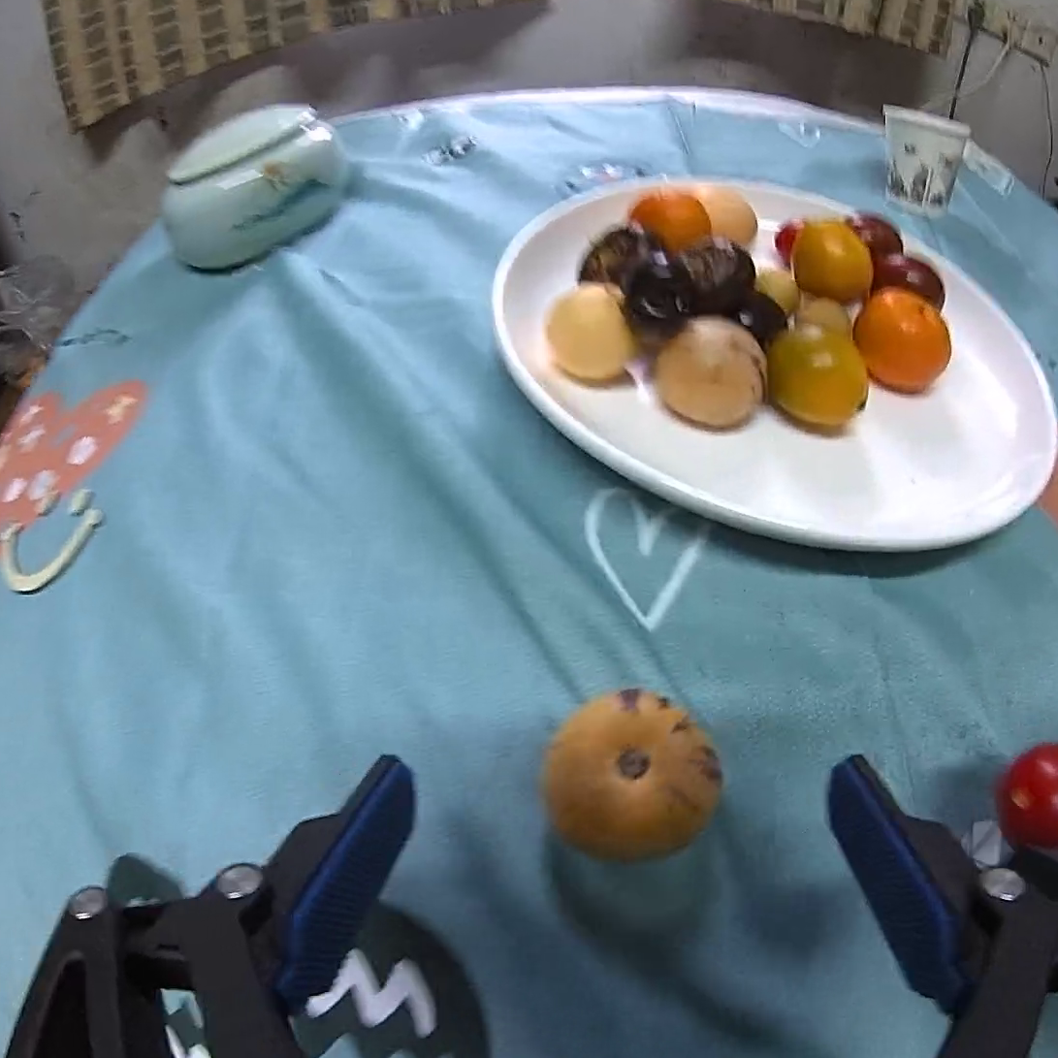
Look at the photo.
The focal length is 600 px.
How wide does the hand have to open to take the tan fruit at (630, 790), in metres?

0.044 m

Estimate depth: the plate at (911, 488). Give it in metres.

0.209 m

